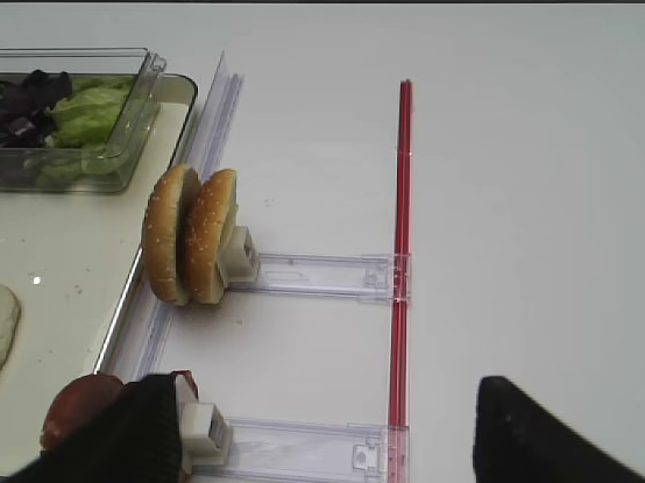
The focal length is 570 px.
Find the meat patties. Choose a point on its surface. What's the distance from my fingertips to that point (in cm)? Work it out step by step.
Where the fingertips would meet: at (327, 419), depth ≈ 11.9 cm
Meat patties: at (80, 407), depth ≈ 29.0 cm
Forward = object depth - fingertip depth = 29.0 - 11.9 = 17.1 cm
Right of the fingertips ≈ -12.5 cm
Down from the fingertips ≈ 4.1 cm
Total distance = √(forward² + right² + down²) = √(17.1² + (-12.5)² + 4.1²) = 21.6 cm
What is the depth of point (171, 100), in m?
0.532
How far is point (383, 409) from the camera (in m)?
0.349
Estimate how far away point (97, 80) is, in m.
0.523
